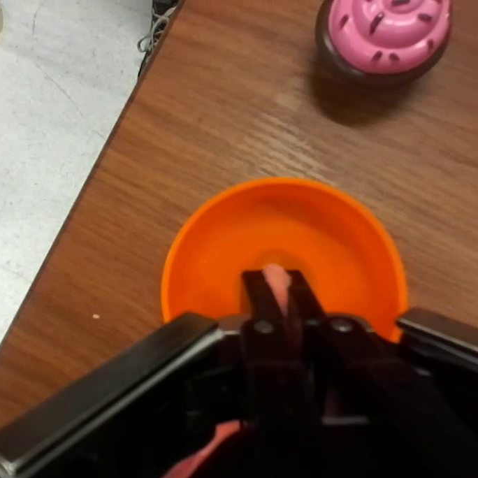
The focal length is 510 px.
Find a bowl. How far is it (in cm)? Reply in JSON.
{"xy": [223, 223], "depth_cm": 20.3}
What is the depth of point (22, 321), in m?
0.236
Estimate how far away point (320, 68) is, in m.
0.233
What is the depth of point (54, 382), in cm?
23.0
